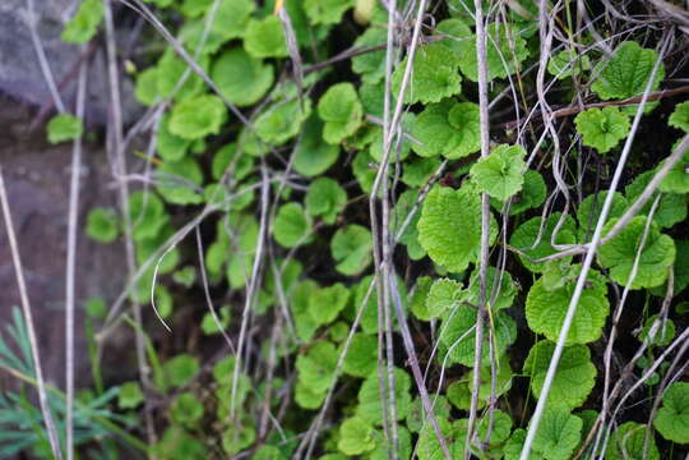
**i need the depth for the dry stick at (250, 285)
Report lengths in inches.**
Approx. 17.4 in.

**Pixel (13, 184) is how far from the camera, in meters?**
Approx. 0.531 m.

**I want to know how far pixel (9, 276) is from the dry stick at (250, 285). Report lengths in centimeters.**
Approx. 16.6 cm.

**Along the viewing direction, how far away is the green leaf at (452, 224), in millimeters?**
Approx. 388 mm.

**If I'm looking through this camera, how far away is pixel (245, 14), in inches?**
Approx. 19.3 in.

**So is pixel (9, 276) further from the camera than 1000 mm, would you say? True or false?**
False.

